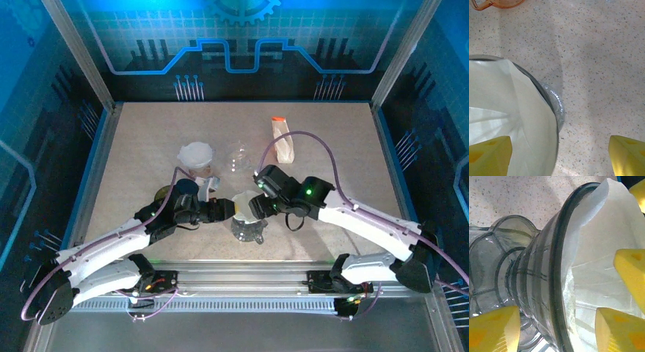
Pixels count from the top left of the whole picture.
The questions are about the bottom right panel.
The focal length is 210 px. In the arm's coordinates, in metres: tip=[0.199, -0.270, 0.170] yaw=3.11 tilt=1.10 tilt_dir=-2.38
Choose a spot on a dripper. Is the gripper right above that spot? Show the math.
Dripper: pixel (537, 273)
Where the gripper would land: (525, 314)
Error right in the image ~ -0.011 m (as if seen from straight overhead; perspective puts the point's pixel right of the landing spot)
Error up in the image ~ 0.019 m
Image right, in the arm's axes = (cos(yaw), sin(yaw)) = (cos(3.11), sin(3.11)) = (-1.000, 0.032)
Image up, in the arm's axes = (-sin(yaw), cos(yaw)) = (-0.032, -1.000)
Move = error right * image right + error up * image up = -0.011 * (-1.000, 0.032) + 0.019 * (-0.032, -1.000) = (0.010, -0.019) m
Target = tip + move = (0.199, -0.270) + (0.010, -0.019) = (0.209, -0.289) m
Distance to move = sqrt(0.010**2 + (-0.019)**2) = 0.021 m
Lined up (within 0.02 m)? 0.021 >= 0.02, so no
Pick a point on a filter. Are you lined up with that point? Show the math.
Filter: pixel (615, 245)
Where the gripper would land: (525, 314)
Error right in the image ~ 0.058 m
Error up in the image ~ 0.041 m
Image right, in the arm's axes = (cos(yaw), sin(yaw)) = (cos(3.11), sin(3.11)) = (-1.000, 0.032)
Image up, in the arm's axes = (-sin(yaw), cos(yaw)) = (-0.032, -1.000)
Move = error right * image right + error up * image up = 0.058 * (-1.000, 0.032) + 0.041 * (-0.032, -1.000) = (-0.059, -0.039) m
Target = tip + move = (0.199, -0.270) + (-0.059, -0.039) = (0.140, -0.309) m
Distance to move = sqrt((-0.059)**2 + (-0.039)**2) = 0.071 m
Lined up (within 0.02 m)? 0.071 >= 0.02, so no
